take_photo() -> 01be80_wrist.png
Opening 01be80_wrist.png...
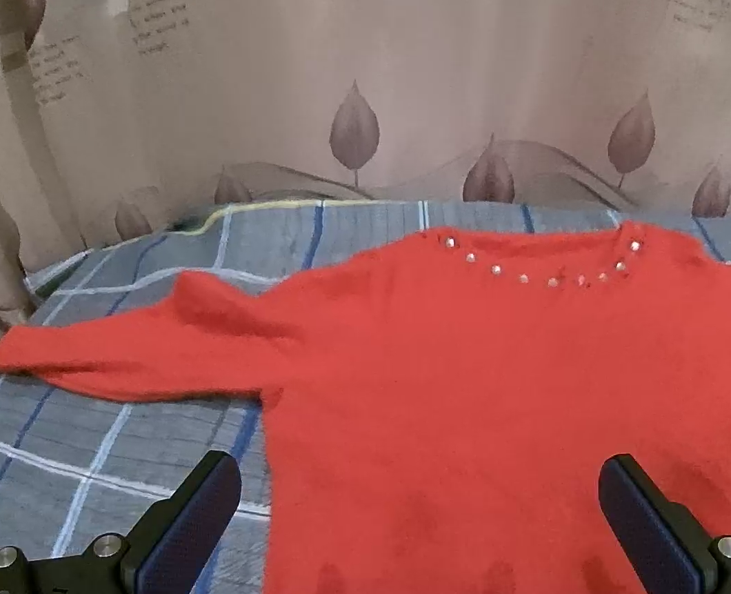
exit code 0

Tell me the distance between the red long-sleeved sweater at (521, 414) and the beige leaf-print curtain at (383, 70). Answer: 0.336 m
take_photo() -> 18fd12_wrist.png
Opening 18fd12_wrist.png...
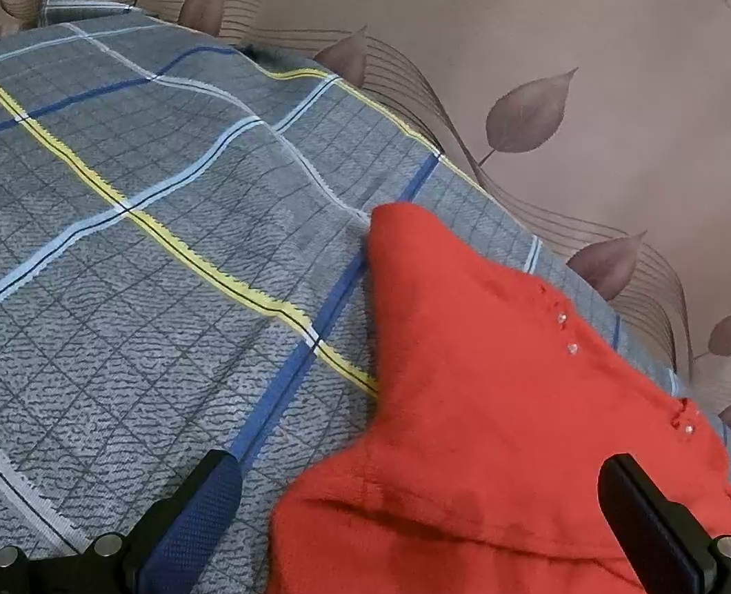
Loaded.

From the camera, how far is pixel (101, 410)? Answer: 0.102 m
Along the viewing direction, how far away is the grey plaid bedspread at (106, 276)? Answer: 0.132 m
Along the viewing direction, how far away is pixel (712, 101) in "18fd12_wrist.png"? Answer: 0.220 m
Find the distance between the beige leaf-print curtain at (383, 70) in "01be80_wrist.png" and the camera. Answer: 0.373 m
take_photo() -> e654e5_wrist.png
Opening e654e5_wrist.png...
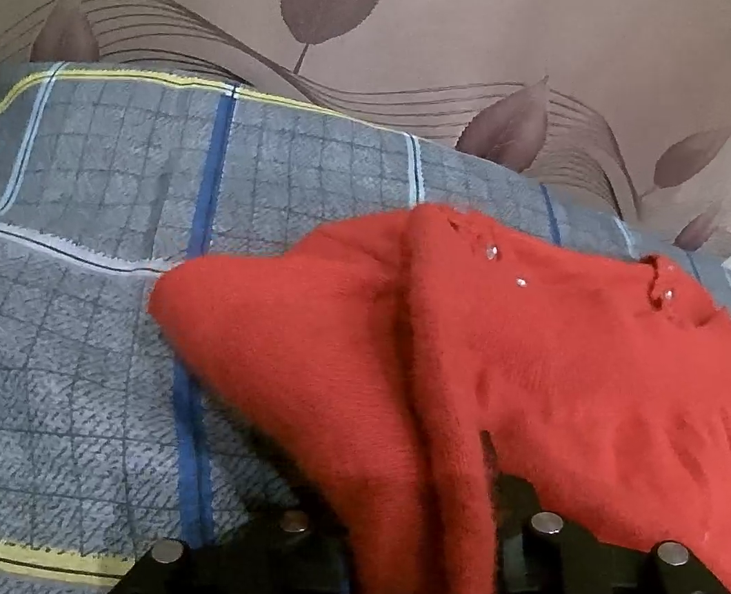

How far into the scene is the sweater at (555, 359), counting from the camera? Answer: 0.156 m
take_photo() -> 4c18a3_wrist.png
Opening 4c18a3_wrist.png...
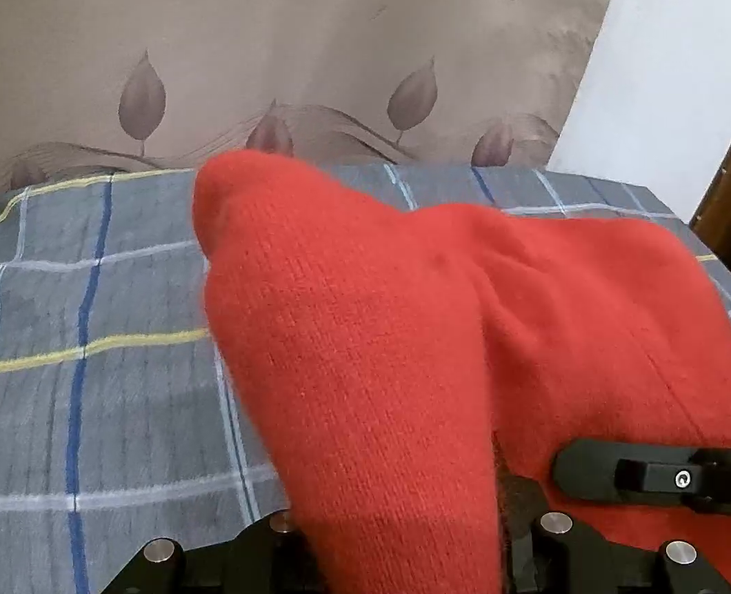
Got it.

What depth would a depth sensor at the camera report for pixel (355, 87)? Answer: 0.403 m
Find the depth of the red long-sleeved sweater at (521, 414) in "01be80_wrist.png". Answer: 0.210 m
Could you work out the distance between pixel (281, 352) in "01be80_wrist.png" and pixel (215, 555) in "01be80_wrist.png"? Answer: 0.134 m
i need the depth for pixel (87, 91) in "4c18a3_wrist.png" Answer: 0.319 m
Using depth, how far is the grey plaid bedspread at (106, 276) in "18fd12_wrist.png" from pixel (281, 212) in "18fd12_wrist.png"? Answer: 0.093 m
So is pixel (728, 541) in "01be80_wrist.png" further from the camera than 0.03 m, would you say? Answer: yes
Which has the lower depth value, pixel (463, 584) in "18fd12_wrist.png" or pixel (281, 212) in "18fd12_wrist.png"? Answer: pixel (463, 584) in "18fd12_wrist.png"
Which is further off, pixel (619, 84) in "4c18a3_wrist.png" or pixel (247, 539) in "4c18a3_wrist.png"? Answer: pixel (619, 84) in "4c18a3_wrist.png"
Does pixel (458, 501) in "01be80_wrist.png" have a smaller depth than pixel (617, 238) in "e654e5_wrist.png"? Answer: yes
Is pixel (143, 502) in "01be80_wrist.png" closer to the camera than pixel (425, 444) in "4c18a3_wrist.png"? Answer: no
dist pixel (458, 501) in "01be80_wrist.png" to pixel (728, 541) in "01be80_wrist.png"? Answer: 0.135 m
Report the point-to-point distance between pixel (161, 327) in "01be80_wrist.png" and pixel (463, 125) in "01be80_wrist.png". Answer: 0.334 m
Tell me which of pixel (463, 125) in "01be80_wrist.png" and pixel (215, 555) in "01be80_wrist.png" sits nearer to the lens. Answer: pixel (215, 555) in "01be80_wrist.png"
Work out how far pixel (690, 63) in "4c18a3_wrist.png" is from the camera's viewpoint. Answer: 0.455 m
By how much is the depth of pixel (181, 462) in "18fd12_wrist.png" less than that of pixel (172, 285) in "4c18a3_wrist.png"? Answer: 0.205 m
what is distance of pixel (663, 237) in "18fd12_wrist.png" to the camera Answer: 0.294 m
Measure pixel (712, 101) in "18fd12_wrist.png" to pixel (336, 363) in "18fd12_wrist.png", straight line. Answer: 0.332 m
